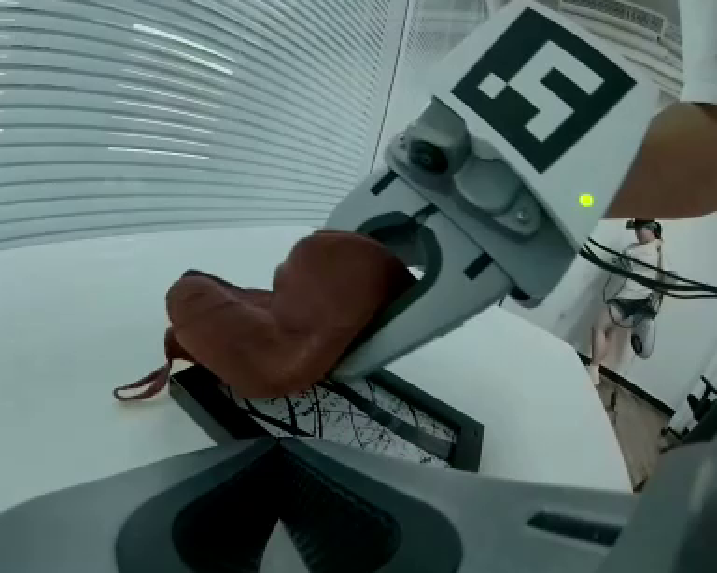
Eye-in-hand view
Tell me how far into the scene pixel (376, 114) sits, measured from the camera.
82.9 cm.

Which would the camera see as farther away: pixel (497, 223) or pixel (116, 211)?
Pixel (116, 211).

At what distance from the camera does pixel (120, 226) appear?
32.5 cm.

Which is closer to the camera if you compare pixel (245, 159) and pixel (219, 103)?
Pixel (219, 103).

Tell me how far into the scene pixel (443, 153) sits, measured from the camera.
11.8 cm.

